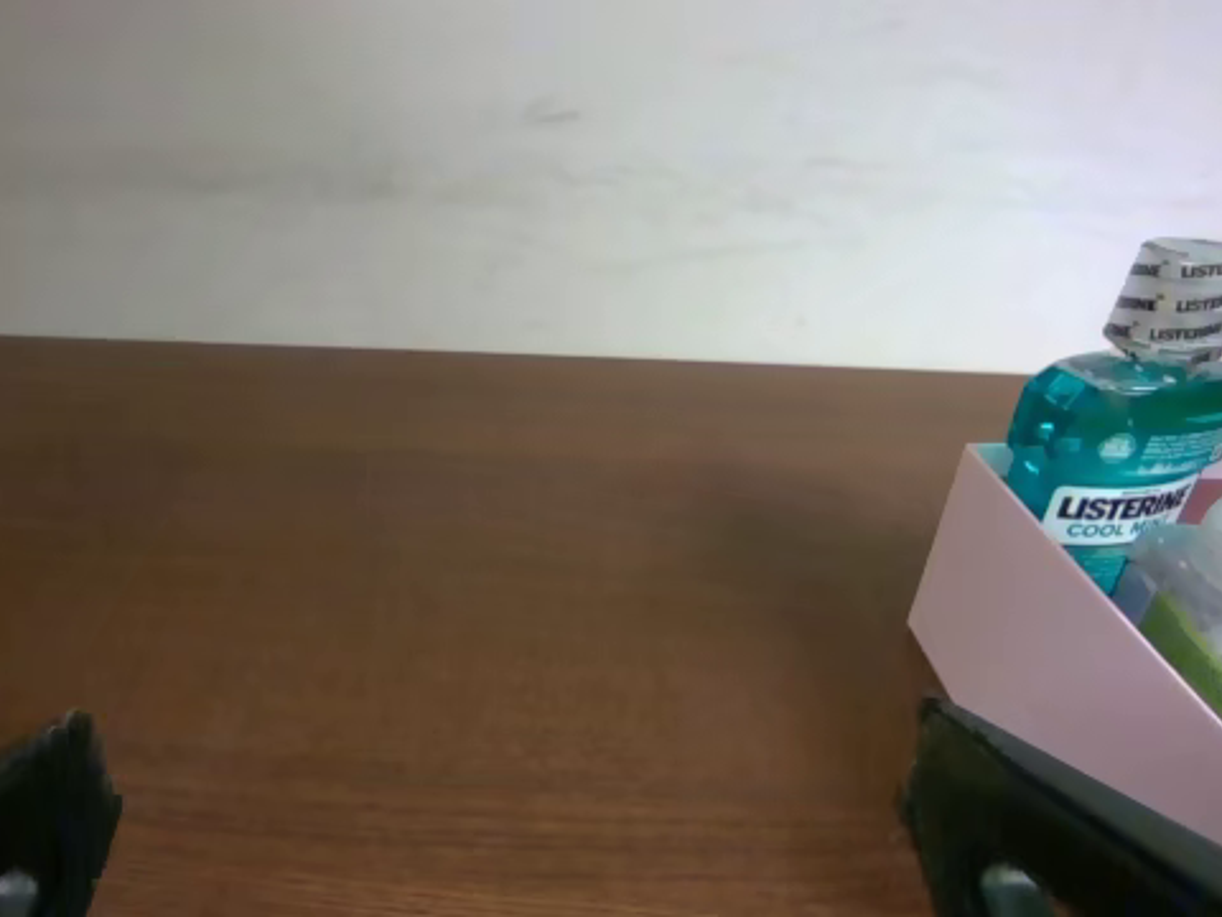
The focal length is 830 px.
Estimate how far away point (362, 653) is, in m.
0.349
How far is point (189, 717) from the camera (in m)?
0.318
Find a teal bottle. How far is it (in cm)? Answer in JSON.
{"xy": [1134, 411], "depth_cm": 26.8}
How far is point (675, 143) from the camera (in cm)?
54.3
